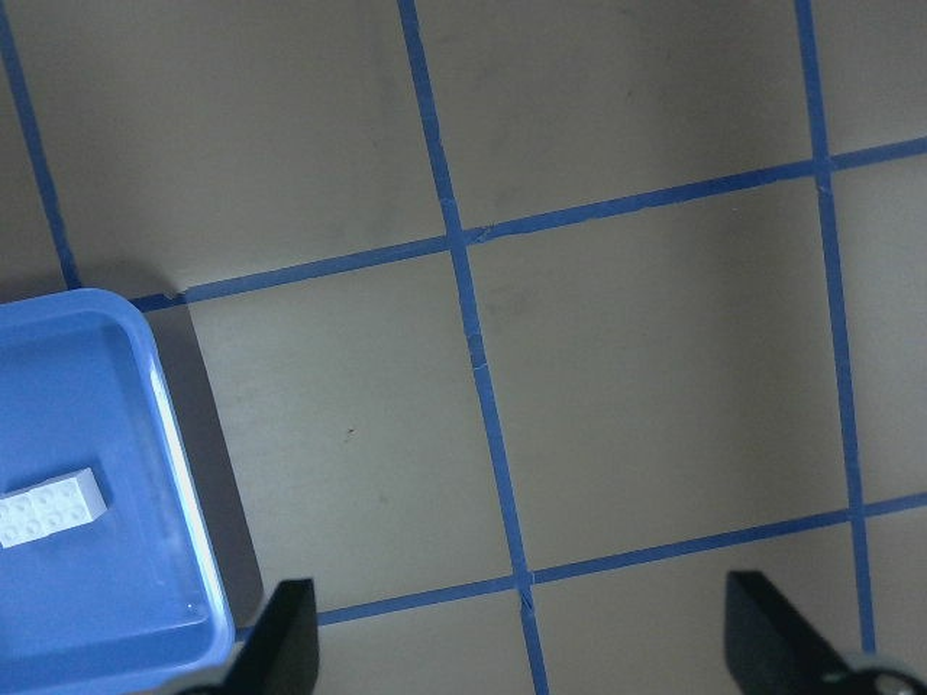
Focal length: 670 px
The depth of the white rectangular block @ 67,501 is 43 cm.
